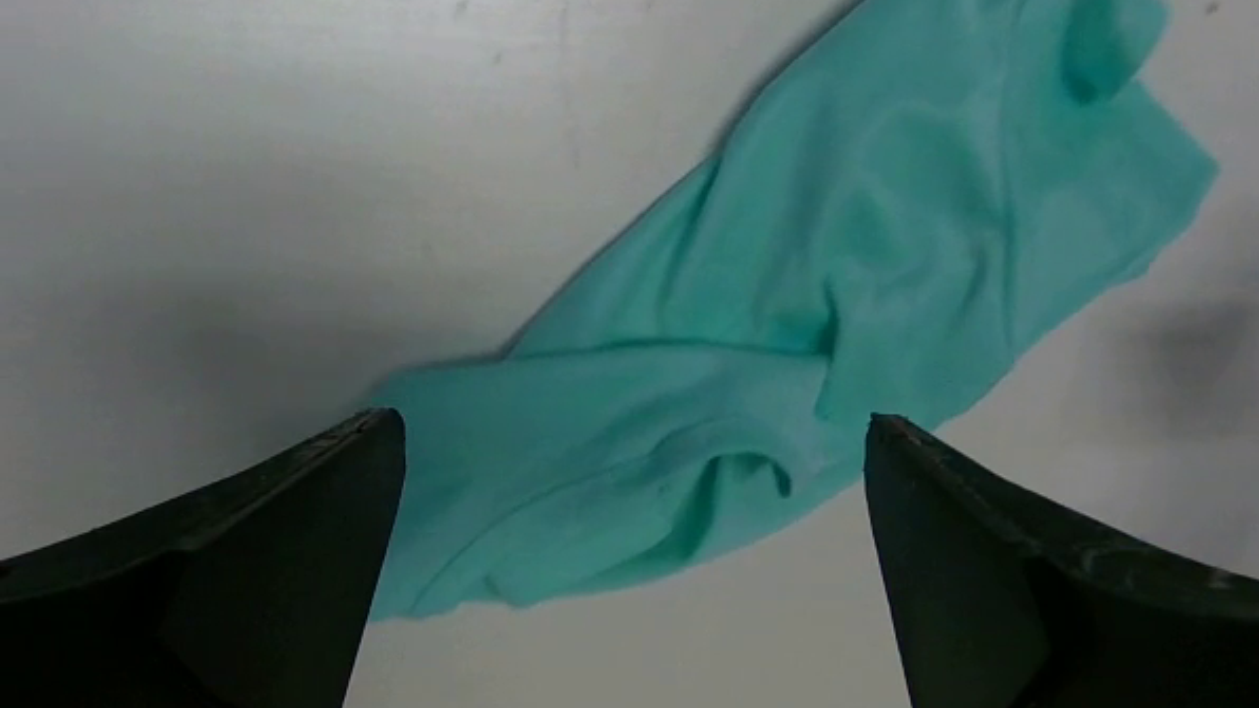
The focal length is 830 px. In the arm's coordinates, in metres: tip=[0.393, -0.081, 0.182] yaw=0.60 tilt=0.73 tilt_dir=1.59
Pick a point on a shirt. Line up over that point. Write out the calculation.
Shirt: at (846, 330)
Spot straight below the gripper: (439, 257)
Error right in the picture: about 0.153 m
Error up in the picture: about -0.037 m
Picture right, in the arm's axes = (cos(yaw), sin(yaw)) = (cos(0.60), sin(0.60)) = (0.825, 0.565)
Picture up, in the arm's axes = (-sin(yaw), cos(yaw)) = (-0.565, 0.825)
Move = error right * picture right + error up * picture up = 0.153 * (0.825, 0.565) + (-0.037) * (-0.565, 0.825) = (0.147, 0.056) m
Target = tip + move = (0.393, -0.081) + (0.147, 0.056) = (0.540, -0.025) m
Distance to move = sqrt(0.147^2 + 0.056^2) = 0.157 m
Lined up before moving (within 0.02 m)? 0.157 >= 0.02, so no
